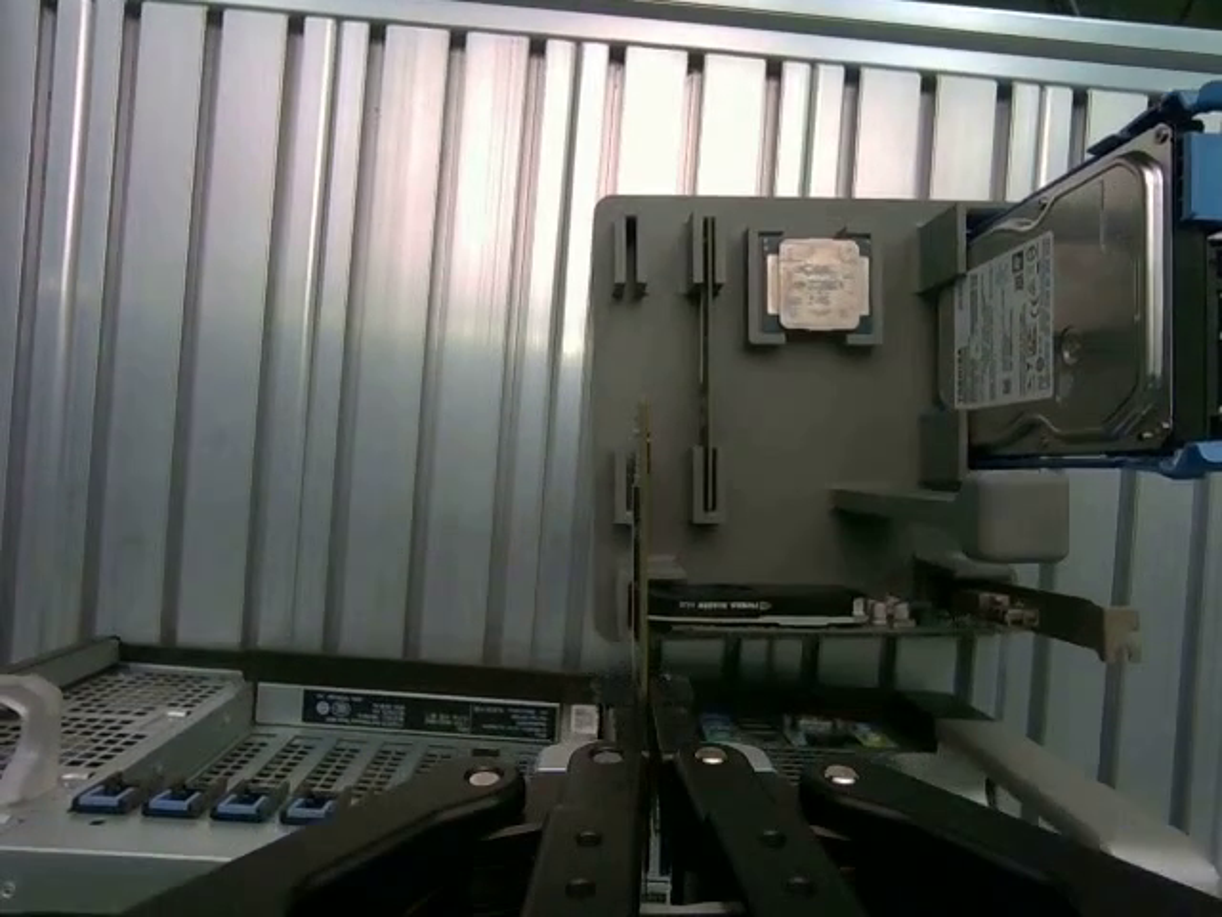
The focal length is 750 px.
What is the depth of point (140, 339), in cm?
36.2
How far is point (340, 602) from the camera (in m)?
0.364
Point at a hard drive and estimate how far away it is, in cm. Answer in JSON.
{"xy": [1083, 287], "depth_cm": 25.7}
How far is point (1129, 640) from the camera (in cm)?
25.2
